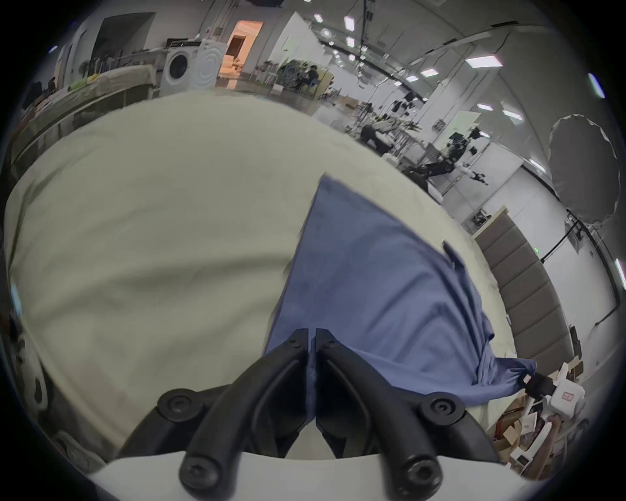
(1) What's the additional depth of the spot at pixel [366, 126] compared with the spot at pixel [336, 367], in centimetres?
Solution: 317.0
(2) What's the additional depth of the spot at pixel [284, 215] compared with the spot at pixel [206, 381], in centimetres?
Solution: 14.7
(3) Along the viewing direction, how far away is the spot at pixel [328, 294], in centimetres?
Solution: 20.5
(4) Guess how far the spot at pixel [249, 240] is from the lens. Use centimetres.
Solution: 20.1
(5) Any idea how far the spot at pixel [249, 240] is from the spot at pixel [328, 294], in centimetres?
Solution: 10.8
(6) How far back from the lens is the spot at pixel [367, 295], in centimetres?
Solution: 23.0
